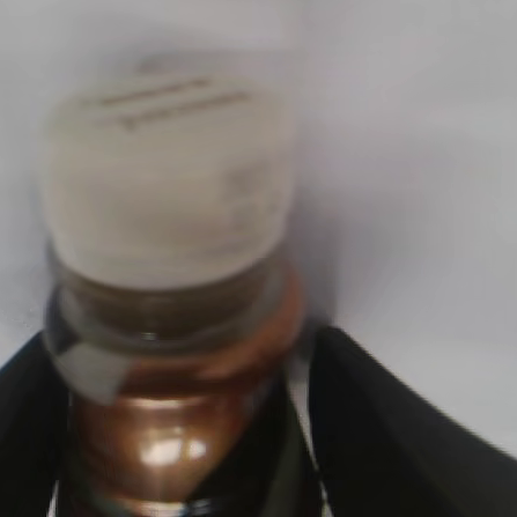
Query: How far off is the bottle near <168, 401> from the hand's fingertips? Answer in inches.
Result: Around 1.5 inches, I'd say.
